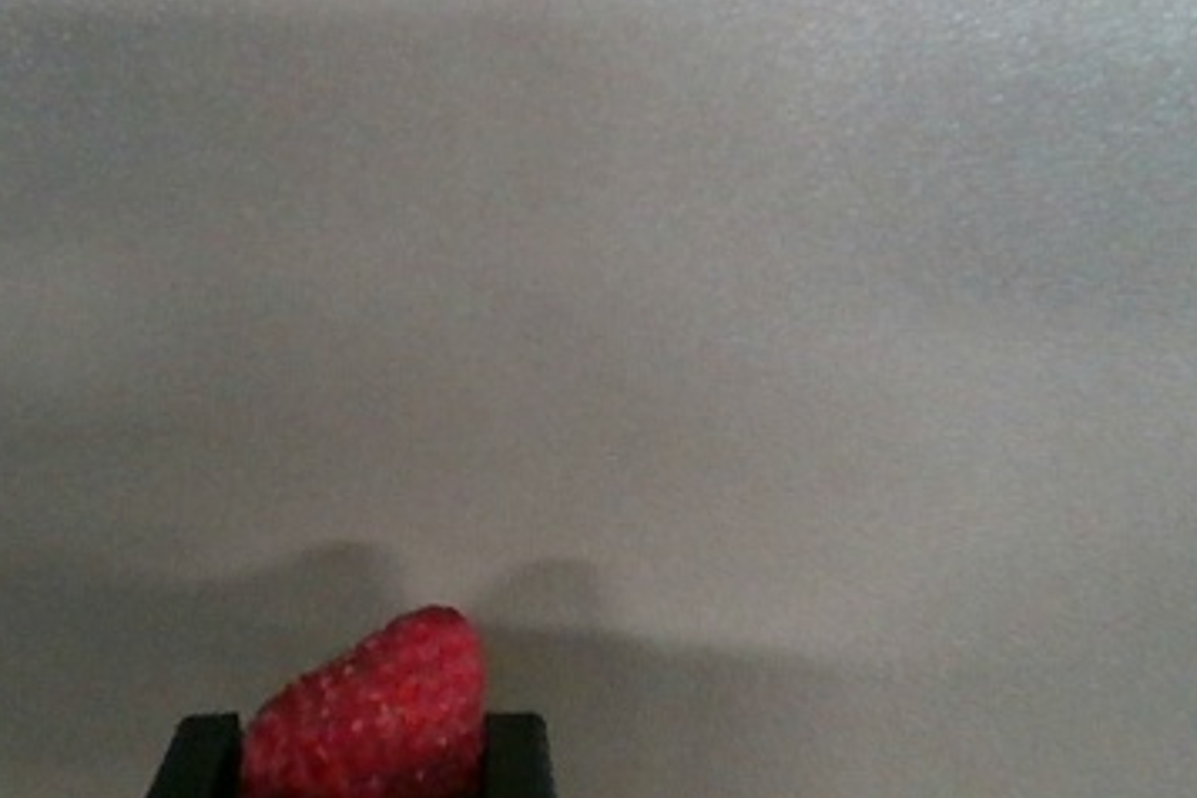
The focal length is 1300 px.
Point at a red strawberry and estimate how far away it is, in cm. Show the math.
Pixel: (360, 769)
Edges: (243, 782), (481, 782)
Span in pixels = 481 - 243 = 238 px
Real span ≈ 2.6 cm
Depth = focal length × real span / span in pixels = 1300 × 2.6 / 238 = 14.2 cm
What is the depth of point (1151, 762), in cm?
16.1
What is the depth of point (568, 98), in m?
0.152
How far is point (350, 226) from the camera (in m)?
0.158
